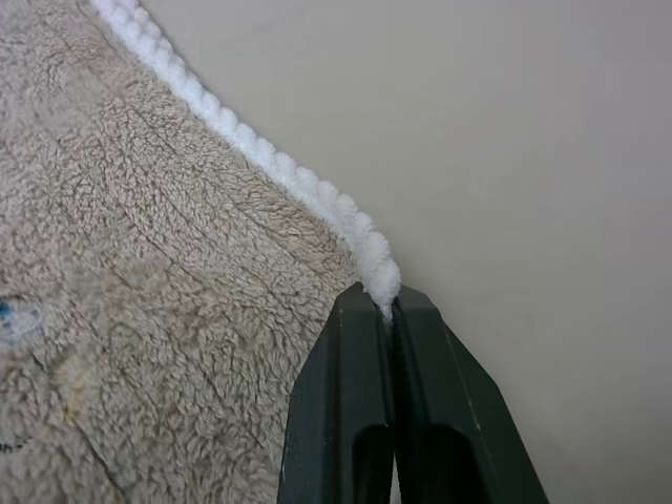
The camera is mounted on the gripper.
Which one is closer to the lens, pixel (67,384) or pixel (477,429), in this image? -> pixel (477,429)
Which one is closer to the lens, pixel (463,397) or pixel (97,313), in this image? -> pixel (463,397)
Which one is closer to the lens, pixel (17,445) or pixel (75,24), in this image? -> pixel (17,445)
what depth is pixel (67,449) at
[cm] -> 7.7 centimetres
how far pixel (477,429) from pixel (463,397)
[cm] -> 0.5 centimetres
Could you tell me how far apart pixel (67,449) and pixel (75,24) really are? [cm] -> 12.3 centimetres
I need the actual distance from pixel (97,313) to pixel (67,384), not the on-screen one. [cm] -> 1.5 centimetres
